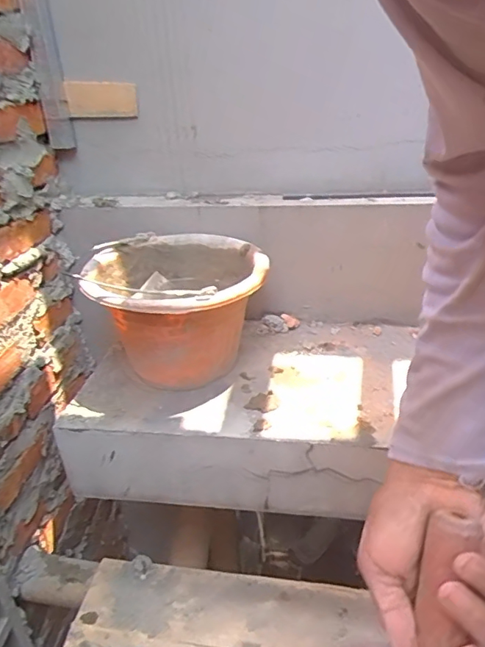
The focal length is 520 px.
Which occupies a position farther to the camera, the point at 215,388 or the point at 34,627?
the point at 34,627

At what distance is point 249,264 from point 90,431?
31.2 cm

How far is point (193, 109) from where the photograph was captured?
0.783 meters

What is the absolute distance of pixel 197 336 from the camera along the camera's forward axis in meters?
0.659

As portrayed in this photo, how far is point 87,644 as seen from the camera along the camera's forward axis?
654mm

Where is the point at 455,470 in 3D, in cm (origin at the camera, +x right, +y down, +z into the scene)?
(13.9, 9.6, 33.7)

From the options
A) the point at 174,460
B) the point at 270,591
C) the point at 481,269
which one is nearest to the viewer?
the point at 481,269

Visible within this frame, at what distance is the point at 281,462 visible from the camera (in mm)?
631

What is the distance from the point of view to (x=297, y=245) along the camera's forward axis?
79.1cm

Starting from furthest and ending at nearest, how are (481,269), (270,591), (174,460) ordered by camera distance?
(270,591), (174,460), (481,269)

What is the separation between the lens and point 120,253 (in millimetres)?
754

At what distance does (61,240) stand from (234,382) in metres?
0.363

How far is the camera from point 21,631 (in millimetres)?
737

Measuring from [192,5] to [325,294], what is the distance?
1.521ft

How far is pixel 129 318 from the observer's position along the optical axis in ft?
2.044

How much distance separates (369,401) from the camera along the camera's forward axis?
26.63 inches

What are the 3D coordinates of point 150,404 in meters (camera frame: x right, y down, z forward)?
(-0.121, 0.105, 0.677)

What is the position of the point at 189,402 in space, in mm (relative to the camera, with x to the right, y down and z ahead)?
(-70, 105, 687)

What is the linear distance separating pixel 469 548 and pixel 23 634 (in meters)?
0.709

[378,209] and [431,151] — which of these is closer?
[431,151]

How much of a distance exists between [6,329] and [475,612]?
62.5 centimetres

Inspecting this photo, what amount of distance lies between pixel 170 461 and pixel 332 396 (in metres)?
0.227

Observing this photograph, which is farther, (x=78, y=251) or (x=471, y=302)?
(x=78, y=251)
